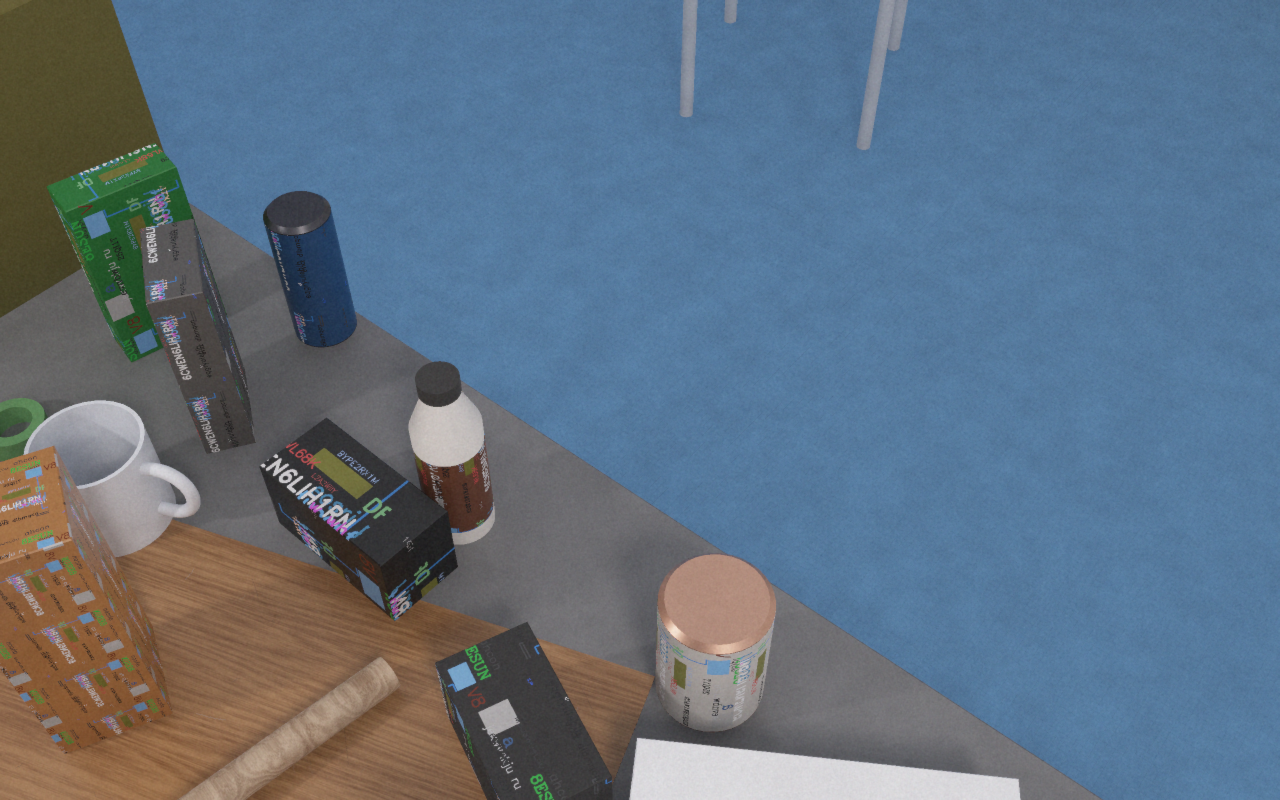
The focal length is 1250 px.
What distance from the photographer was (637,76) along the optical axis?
2.750 metres

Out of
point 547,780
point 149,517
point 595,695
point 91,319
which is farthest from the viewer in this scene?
point 91,319

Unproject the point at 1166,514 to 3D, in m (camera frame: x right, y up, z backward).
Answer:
(0.827, -0.180, -1.964)

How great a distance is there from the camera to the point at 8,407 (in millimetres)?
1001

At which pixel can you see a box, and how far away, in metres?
(196, 334), 0.903 metres

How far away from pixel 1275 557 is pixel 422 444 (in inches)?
61.10

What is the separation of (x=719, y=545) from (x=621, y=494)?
974 millimetres

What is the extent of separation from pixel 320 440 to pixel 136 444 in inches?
6.05

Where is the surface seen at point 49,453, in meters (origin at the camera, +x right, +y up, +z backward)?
(-0.346, -0.031, -0.732)

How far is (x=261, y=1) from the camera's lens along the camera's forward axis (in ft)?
9.670

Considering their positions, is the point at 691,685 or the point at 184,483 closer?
the point at 691,685

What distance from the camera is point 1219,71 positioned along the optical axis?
9.091ft

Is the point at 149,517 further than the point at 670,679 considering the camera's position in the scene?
Yes

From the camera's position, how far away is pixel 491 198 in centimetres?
247.1

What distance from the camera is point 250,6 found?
2.933 m

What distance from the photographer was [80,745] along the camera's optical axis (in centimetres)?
82.4

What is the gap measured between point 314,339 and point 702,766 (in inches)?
20.33

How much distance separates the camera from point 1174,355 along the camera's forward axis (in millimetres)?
2193
